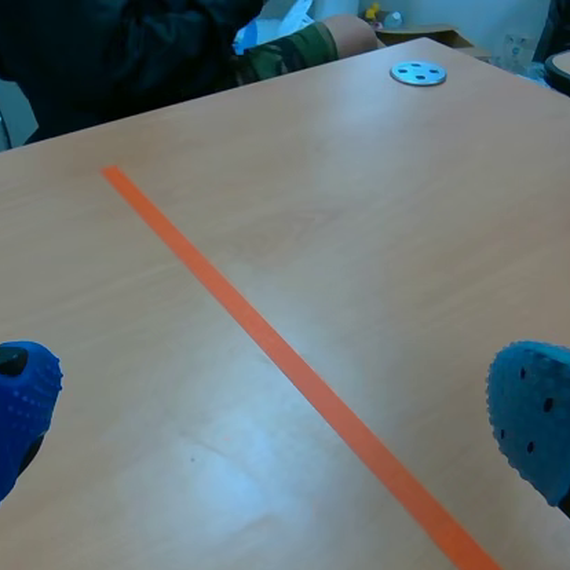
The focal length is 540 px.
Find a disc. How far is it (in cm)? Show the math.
Position in the image: (417, 73)
Edges: (390, 73), (445, 73)
Apparent size = 445 - 390 = 55 px
Actual size ≈ 7.1 cm
Distance from the camera = focal length · actual size / apparent size = 540 · 7.1 / 55 = 69.7 cm
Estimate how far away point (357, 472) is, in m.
0.33
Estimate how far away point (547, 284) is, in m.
0.44
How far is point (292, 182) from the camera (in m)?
0.53
